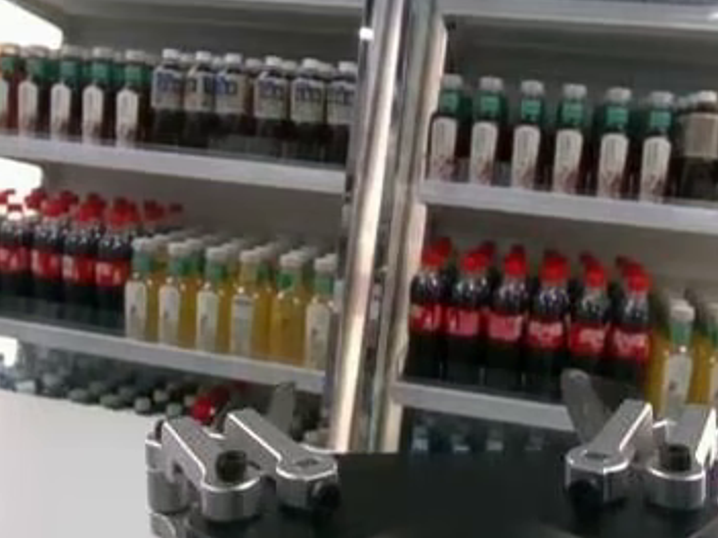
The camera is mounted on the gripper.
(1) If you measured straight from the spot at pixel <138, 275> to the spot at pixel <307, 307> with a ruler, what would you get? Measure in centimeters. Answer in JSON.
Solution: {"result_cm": 34.4}
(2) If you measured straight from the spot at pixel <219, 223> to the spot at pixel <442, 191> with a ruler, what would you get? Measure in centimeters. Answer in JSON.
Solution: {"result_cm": 65.3}
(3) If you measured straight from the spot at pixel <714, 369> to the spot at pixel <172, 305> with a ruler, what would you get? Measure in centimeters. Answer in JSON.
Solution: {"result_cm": 96.4}
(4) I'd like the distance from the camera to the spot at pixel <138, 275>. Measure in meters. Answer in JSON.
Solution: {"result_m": 1.326}
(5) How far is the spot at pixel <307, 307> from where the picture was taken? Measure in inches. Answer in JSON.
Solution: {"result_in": 48.9}
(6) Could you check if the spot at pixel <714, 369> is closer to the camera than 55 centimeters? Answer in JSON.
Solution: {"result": false}
